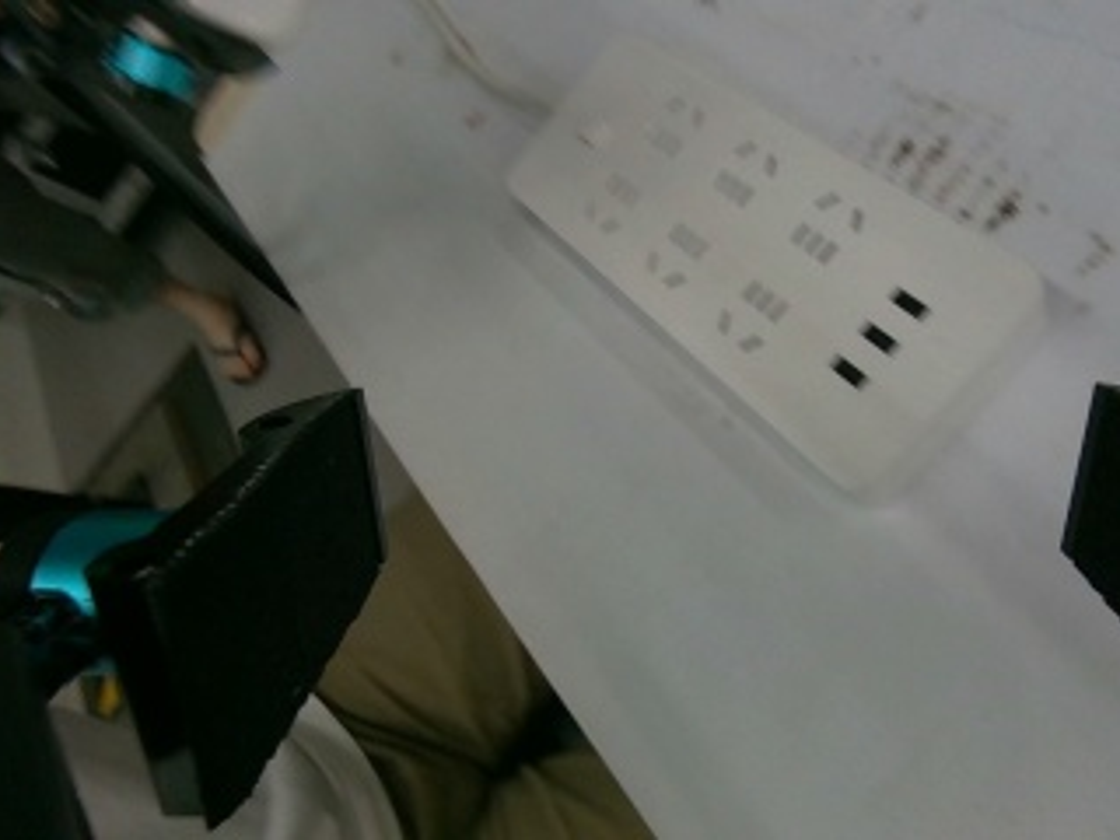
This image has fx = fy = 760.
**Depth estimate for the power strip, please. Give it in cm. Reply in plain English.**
It's 25.8 cm away.

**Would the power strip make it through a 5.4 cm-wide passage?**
Nope.

